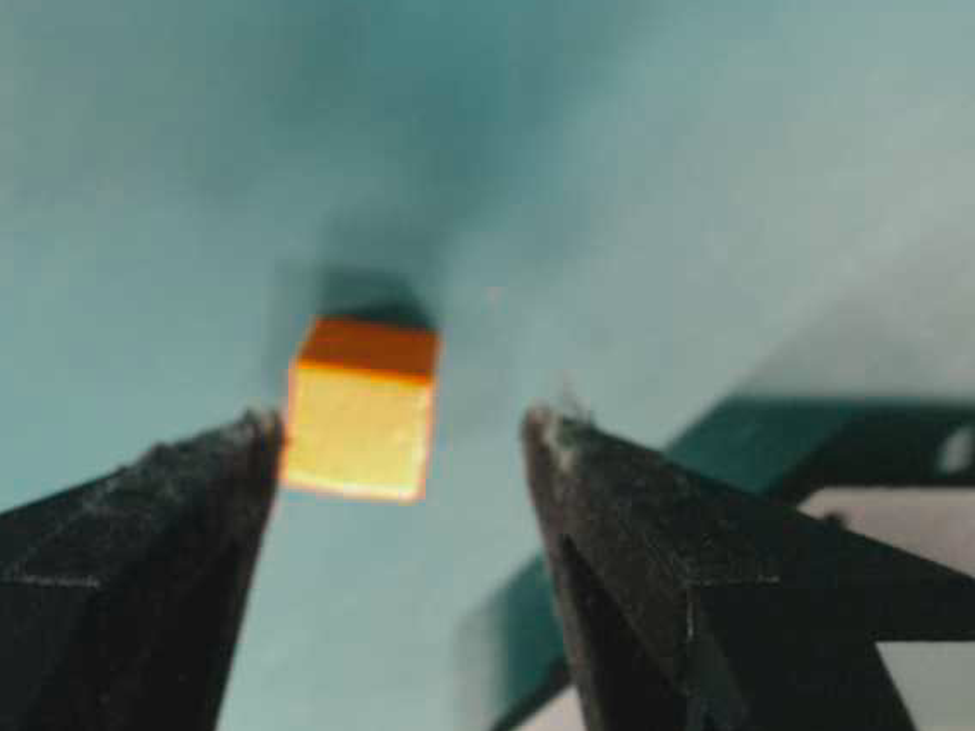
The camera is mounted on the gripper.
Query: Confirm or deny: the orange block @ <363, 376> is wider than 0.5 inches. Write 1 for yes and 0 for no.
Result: 1
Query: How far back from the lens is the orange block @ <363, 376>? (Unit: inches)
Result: 7.8 inches
